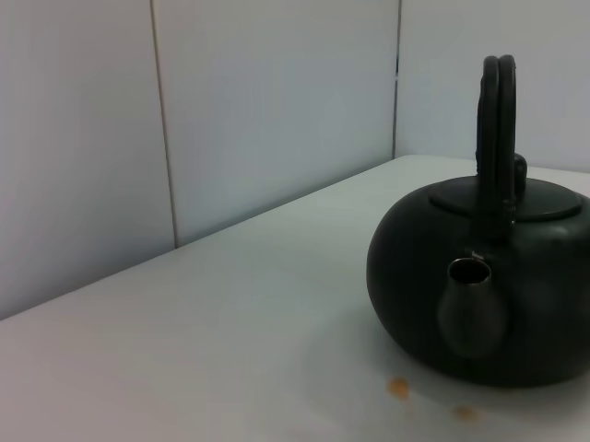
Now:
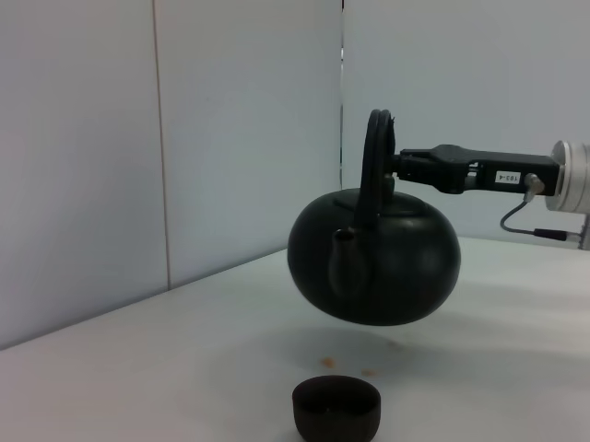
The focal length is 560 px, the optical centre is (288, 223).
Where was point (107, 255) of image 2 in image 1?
[85, 207]
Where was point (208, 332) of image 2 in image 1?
[221, 322]
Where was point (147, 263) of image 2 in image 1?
[144, 215]
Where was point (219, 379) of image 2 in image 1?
[231, 417]
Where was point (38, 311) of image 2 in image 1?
out of view
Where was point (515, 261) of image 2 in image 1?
out of view
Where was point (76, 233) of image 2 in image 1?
[36, 178]
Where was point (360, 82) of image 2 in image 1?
out of view
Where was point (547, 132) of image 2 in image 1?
out of view
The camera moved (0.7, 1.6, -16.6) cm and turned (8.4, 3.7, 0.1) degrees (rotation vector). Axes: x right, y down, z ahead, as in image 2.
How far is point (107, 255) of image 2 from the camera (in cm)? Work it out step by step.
Same point in image 1: (85, 207)
Lens distortion: small
Without the rotation = (85, 207) rotated by (-8.4, -3.7, -0.1) degrees = (41, 291)
Shift in x = 41 - 107 = -66 px
Pixels from centre = 41 - 288 = -247 px
Depth = (focal length * move right - pixels from centre * move ahead) / shift = (560 * 0.7 - (-247) * (-16.6)) / (-66) = (392 - 4100.2) / (-66) = -3708.2 / (-66) = 56.2 cm
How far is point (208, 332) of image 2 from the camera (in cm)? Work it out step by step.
Same point in image 1: (221, 322)
Lens distortion: small
Without the rotation = (221, 322) rotated by (-8.4, -3.7, -0.1) degrees = (181, 411)
Shift in y = 411 - 332 = 79 px
Pixels from centre = 411 - 223 = 188 px
Depth = (focal length * move down - pixels from centre * move ahead) / shift = (560 * 1.6 - 188 * (-16.6)) / 79 = (896 - (-3120.8)) / 79 = 4016.8 / 79 = 50.8 cm
